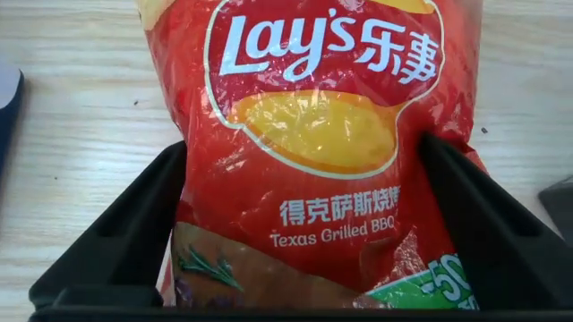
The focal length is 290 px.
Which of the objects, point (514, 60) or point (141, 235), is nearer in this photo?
point (141, 235)

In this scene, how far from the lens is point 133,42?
17.9 centimetres

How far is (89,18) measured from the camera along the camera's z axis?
18.2 centimetres

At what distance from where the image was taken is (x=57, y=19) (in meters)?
0.182

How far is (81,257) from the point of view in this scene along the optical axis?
0.224 ft

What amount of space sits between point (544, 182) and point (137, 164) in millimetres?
226

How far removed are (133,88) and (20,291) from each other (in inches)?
4.72

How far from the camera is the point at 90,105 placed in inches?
6.71

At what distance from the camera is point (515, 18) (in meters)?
0.183

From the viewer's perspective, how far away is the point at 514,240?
0.239 ft

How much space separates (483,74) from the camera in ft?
0.567

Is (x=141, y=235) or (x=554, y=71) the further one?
(x=554, y=71)

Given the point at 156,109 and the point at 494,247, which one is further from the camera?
the point at 156,109

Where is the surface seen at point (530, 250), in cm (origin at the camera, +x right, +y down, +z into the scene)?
(6.0, 2.2, 7.0)

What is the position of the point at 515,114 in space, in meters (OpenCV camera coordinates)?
(0.134, -0.027, 0.166)

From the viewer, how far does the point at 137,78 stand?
17.5cm

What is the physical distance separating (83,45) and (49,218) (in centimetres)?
10.5

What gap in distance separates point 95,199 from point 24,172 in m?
0.044

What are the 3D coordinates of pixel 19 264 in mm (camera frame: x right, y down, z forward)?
(-136, 53, 150)

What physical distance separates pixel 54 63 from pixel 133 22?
0.175 feet

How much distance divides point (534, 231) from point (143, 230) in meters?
0.105
